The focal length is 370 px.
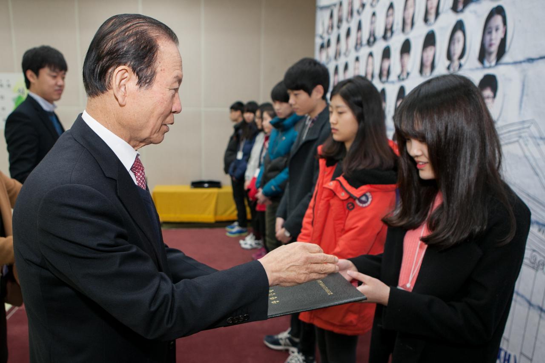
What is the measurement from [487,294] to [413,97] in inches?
23.6

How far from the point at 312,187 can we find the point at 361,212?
69cm

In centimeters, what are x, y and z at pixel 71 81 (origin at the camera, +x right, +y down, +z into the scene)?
(-318, -159, 593)

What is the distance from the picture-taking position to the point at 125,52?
85cm

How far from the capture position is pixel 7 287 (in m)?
1.61

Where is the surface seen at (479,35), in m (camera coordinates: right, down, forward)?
(0.93, -0.66, 1.69)

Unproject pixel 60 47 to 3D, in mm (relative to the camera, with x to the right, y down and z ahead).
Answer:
(-3296, -2076, 5820)

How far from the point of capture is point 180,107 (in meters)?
0.99

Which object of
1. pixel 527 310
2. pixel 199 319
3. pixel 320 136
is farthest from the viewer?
pixel 320 136

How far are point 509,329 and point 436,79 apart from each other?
117 centimetres

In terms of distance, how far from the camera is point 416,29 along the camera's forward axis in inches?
89.8

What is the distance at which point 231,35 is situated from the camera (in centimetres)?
616

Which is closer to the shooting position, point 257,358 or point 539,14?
point 539,14

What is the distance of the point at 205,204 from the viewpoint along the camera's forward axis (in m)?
5.81

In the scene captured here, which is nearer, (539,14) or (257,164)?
(539,14)

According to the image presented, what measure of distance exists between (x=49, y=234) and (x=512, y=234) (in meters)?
1.12

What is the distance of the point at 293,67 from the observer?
246 centimetres

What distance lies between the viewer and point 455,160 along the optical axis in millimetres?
1073

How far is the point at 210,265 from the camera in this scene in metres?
4.04

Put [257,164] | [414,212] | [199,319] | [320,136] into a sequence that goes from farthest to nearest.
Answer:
[257,164], [320,136], [414,212], [199,319]

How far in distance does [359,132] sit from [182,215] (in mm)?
4436

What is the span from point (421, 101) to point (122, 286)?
936 millimetres
